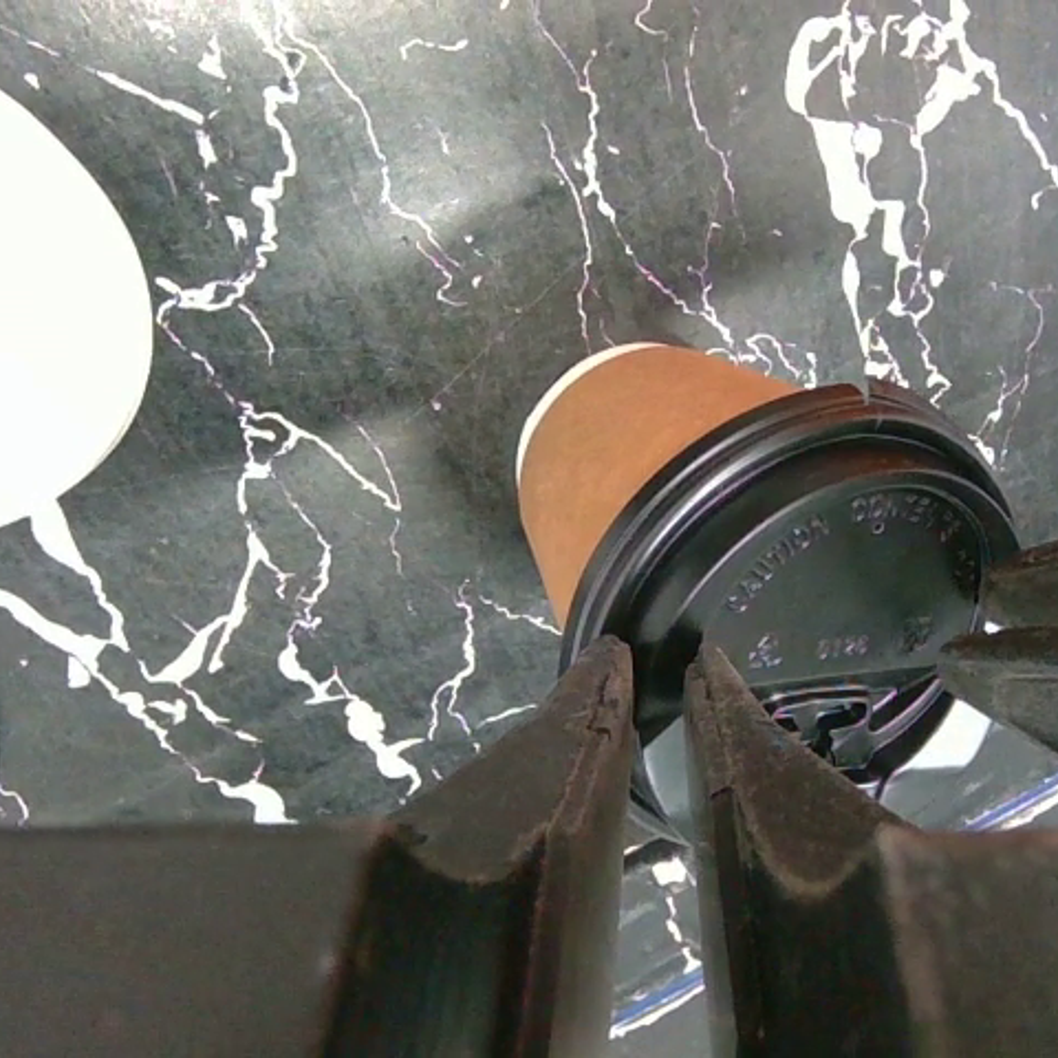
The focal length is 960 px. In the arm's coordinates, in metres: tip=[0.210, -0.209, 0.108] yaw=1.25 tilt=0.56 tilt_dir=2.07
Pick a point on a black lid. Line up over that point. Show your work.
Black lid: pixel (799, 549)
Going straight down, the gripper lands at: (573, 541)
Gap right in the image ≈ 0.022 m
Gap up in the image ≈ 0.017 m
Image right, in the arm's axes = (cos(yaw), sin(yaw)) = (cos(1.25), sin(1.25)) = (0.315, 0.949)
Image up, in the arm's axes = (-sin(yaw), cos(yaw)) = (-0.949, 0.315)
Move = gap right × image right + gap up × image up = 0.022 × (0.315, 0.949) + 0.017 × (-0.949, 0.315) = (-0.009, 0.026) m
New position = tip + move = (0.210, -0.209) + (-0.009, 0.026) = (0.201, -0.183) m
Distance to move = √((-0.009)² + 0.026²) = 0.028 m
Lined up before the move (within 0.02 m)? 0.028 ≥ 0.02, so no
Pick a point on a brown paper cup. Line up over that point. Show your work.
Brown paper cup: pixel (649, 395)
Going straight down, the gripper lands at: (573, 541)
Gap right in the image ≈ 0.021 m
Gap up in the image ≈ 0.023 m
Image right, in the arm's axes = (cos(yaw), sin(yaw)) = (cos(1.25), sin(1.25)) = (0.315, 0.949)
Image up, in the arm's axes = (-sin(yaw), cos(yaw)) = (-0.949, 0.315)
Move = gap right × image right + gap up × image up = 0.021 × (0.315, 0.949) + 0.023 × (-0.949, 0.315) = (-0.015, 0.027) m
New position = tip + move = (0.210, -0.209) + (-0.015, 0.027) = (0.195, -0.182) m
Distance to move = √((-0.015)² + 0.027²) = 0.031 m
Lined up before the move (within 0.02 m)? 0.031 ≥ 0.02, so no
